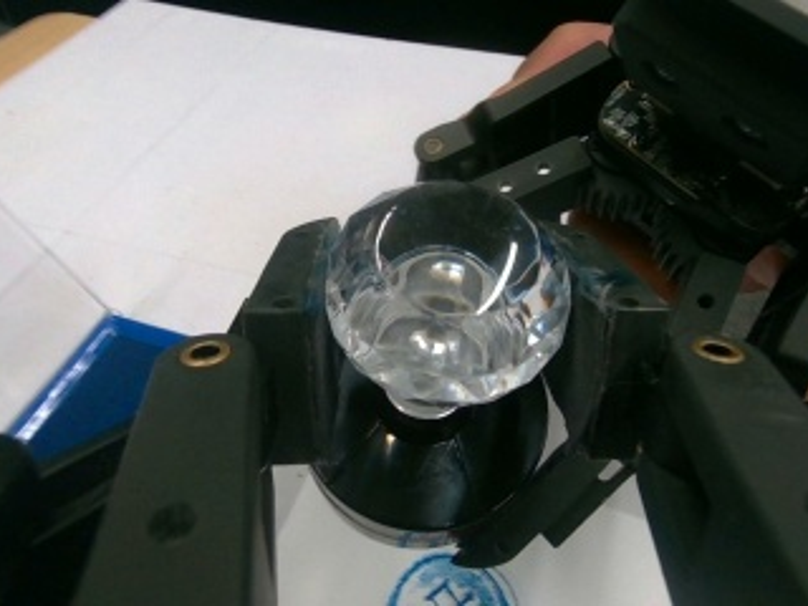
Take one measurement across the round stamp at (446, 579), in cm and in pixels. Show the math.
Physical span ≈ 3.7 cm
Edges: (400, 579), (503, 579)
Apparent span = 503 − 400 = 103 px
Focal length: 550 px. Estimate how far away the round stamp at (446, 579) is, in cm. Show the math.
Depth = focal length × physical span ÷ apparent span = 550 × 3.7 ÷ 103 = 19.8 cm
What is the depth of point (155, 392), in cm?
6.9
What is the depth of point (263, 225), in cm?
30.9
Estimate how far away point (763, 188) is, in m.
0.119
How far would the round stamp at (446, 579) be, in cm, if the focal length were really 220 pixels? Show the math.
Depth = focal length × physical span ÷ apparent span = 220 × 3.7 ÷ 103 = 7.9 cm
